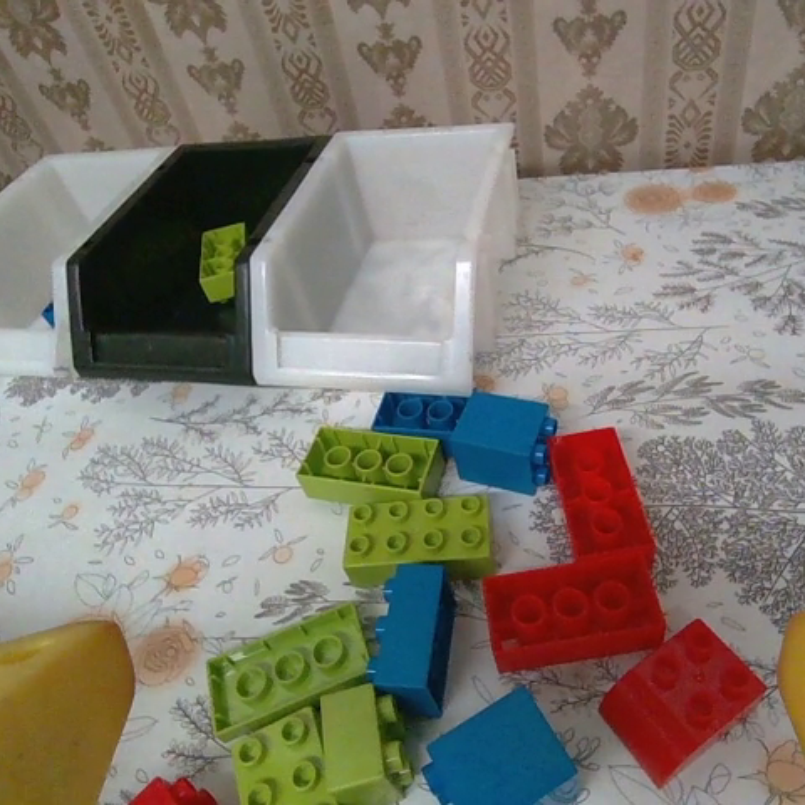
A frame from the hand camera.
> Compute the lateral displacement of the black bin seen at column 183, row 342 from the center of the fingertips.
0.147 m left.
> From the wrist camera view, how far is the white rectangular open-top plastic bin seen at column 373, row 289 from the fingertips?
Approximately 0.365 m.
> Distance of the black bin seen at column 183, row 342 from the lens?
Approximately 0.367 m.
